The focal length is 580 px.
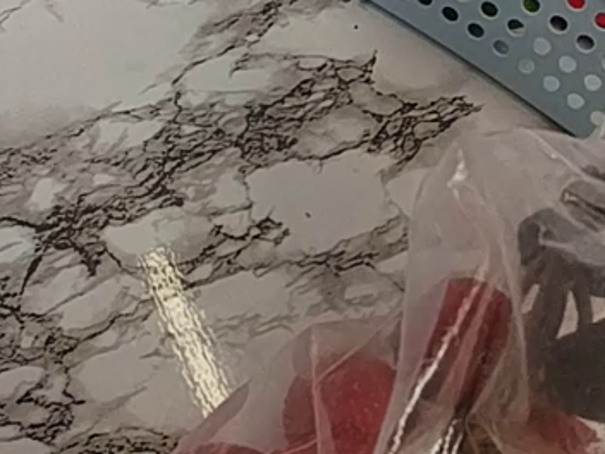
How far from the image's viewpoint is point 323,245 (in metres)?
0.22

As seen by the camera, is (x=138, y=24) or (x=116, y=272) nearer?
(x=116, y=272)

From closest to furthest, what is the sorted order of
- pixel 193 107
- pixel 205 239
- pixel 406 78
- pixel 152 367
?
pixel 152 367 < pixel 205 239 < pixel 193 107 < pixel 406 78

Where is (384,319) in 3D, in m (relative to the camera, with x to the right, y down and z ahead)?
(0.030, 0.033, 0.208)

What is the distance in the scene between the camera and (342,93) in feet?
0.84

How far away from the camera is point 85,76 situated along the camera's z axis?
0.767 feet

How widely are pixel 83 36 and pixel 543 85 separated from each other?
0.22 m

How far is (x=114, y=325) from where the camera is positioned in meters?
0.19

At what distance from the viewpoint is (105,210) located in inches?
8.27

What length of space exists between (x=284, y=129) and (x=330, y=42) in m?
0.06

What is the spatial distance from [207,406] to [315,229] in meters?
0.08

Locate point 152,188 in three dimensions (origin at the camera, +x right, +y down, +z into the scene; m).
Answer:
(-0.058, -0.015, 0.218)

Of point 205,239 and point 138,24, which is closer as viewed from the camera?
point 205,239

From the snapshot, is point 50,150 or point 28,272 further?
point 50,150

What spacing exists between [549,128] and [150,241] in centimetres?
20.4

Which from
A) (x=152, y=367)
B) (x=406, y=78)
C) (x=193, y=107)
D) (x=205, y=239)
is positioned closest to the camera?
(x=152, y=367)

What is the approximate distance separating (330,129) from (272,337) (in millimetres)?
95

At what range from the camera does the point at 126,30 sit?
249 millimetres

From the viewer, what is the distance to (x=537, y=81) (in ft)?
0.86

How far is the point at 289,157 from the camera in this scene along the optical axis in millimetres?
237

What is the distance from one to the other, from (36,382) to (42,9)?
6.82 inches

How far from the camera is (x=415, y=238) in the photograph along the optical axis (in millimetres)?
226

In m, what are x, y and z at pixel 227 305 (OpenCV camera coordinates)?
(-0.027, 0.028, 0.205)
